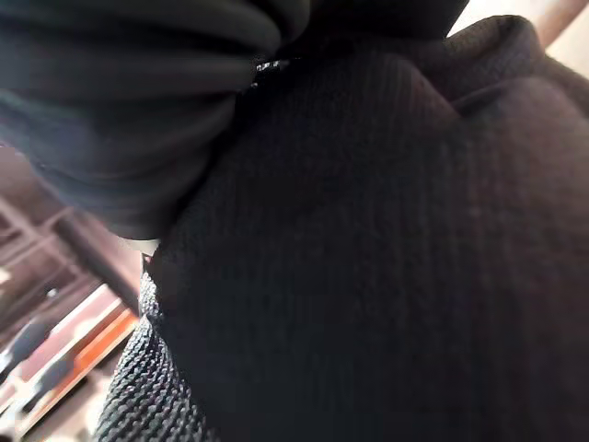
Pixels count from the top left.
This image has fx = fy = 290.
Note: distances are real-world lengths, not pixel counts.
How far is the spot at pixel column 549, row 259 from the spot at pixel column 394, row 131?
Straight line: 0.038m.
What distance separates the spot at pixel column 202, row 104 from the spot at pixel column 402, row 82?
0.046m
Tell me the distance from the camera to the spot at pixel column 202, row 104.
0.065m or so.
